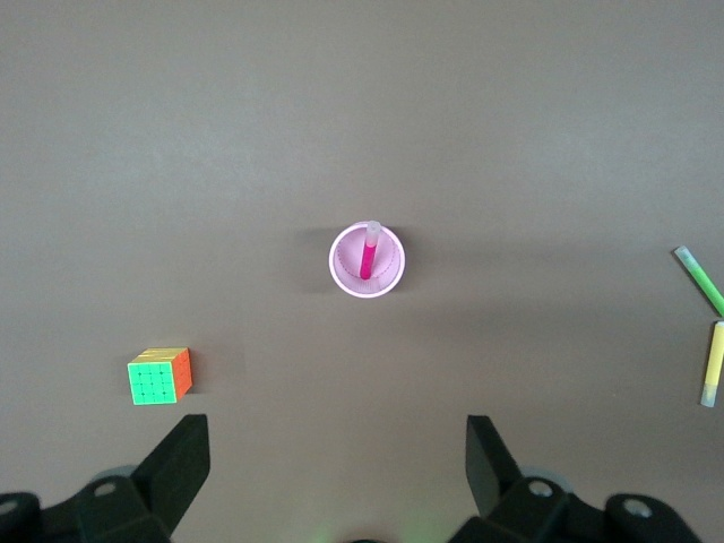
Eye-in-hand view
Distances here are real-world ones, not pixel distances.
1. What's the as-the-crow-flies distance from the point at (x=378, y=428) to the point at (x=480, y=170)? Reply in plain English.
I get 0.406 meters.
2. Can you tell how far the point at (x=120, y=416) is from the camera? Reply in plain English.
Roughly 0.659 meters.
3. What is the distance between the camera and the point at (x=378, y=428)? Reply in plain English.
Approximately 0.665 meters.
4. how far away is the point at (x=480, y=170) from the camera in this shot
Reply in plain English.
That's 0.600 meters.
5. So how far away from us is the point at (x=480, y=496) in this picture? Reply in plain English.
Roughly 0.131 meters from the viewpoint.
